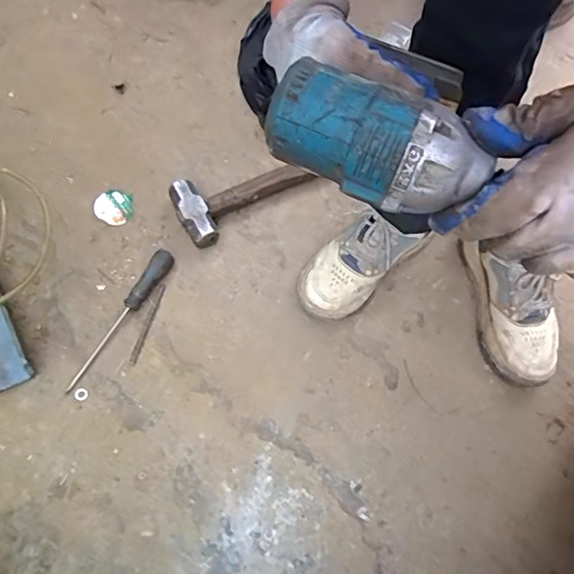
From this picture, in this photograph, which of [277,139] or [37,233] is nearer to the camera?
[277,139]

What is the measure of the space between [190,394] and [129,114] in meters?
0.53

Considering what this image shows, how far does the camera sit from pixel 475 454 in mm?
716

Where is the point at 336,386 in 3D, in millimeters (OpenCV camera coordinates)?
(72, 147, 742)

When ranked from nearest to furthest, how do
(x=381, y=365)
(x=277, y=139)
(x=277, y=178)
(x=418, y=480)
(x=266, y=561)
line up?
(x=277, y=139)
(x=266, y=561)
(x=418, y=480)
(x=381, y=365)
(x=277, y=178)

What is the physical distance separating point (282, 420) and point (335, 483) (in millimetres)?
109

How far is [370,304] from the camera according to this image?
0.81m

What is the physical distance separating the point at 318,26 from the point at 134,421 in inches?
21.80

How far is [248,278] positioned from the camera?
2.675 feet

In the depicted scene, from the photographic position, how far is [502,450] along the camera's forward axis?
0.72 metres

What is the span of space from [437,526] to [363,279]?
348 millimetres

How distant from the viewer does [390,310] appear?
81.1 centimetres

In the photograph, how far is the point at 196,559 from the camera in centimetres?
60.5

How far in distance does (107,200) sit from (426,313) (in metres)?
0.56

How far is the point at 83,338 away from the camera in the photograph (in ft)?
2.40

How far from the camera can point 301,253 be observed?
852 millimetres

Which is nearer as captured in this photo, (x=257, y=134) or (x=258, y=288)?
(x=258, y=288)

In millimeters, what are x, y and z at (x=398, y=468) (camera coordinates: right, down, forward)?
(152, 248, 690)

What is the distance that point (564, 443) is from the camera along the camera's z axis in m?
0.73

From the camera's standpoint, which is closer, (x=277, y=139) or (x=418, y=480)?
(x=277, y=139)

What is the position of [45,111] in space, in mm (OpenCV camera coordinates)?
(-418, -303, 873)

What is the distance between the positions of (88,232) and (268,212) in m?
0.30

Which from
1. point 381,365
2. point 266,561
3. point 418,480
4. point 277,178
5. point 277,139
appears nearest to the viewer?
point 277,139
